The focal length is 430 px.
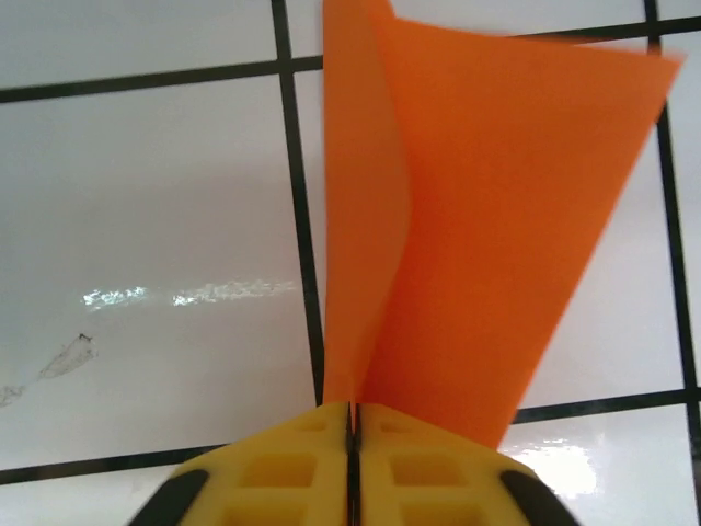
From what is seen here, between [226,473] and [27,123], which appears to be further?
[27,123]

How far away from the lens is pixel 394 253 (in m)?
0.112

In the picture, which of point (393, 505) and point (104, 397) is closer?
point (393, 505)

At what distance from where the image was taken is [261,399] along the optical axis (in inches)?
4.54

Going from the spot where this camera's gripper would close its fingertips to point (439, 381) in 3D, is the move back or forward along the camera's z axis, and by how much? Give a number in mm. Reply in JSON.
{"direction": "forward", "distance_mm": 20}

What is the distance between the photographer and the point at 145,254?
114mm

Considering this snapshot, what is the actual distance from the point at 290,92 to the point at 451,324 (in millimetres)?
74

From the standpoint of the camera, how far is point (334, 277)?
11.5cm

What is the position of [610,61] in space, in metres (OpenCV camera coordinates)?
(0.071, -0.055, 0.115)

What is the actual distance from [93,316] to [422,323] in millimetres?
87

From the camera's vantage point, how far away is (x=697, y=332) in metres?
0.117

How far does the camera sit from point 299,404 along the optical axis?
115 mm

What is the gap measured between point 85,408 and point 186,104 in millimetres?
85

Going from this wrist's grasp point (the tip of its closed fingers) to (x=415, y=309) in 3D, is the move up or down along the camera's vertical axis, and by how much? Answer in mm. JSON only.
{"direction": "up", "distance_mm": 23}

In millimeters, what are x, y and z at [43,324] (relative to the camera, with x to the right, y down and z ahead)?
(-81, 16, 114)

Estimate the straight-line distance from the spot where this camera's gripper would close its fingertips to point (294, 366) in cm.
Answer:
2.8

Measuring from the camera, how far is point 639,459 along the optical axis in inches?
4.61

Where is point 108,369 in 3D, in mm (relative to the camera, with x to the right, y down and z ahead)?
(-64, 28, 114)

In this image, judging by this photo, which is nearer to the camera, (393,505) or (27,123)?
(393,505)

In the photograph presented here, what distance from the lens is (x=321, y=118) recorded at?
11.5cm

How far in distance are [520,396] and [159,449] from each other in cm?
9.8

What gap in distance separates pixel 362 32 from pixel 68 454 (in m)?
0.137

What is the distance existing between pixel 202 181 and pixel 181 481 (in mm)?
77

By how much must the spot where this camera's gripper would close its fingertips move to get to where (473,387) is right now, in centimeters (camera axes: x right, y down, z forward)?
(3.2, -0.2, 2.1)

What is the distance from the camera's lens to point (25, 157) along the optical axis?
0.114 m
